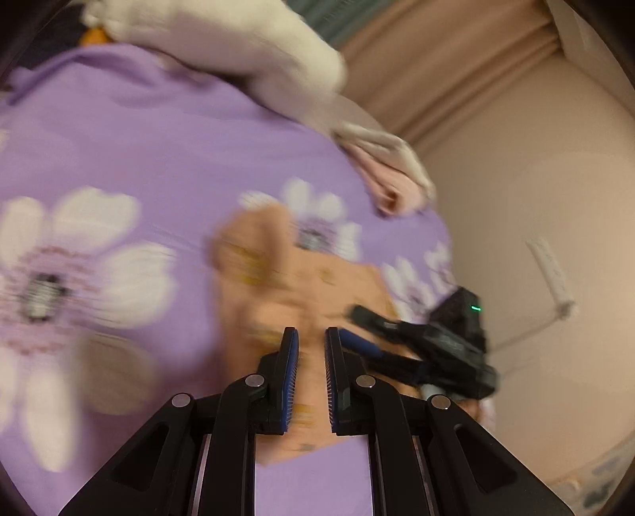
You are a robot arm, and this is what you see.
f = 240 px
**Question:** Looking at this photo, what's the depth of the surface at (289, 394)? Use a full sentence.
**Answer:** Along the camera's viewing axis, the surface at (289, 394) is 78 mm out.

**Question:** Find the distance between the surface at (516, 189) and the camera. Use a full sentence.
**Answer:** From where the picture was taken, the surface at (516, 189) is about 897 mm away.

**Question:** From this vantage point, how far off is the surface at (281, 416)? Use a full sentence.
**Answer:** The distance between the lens and the surface at (281, 416) is 68 mm.

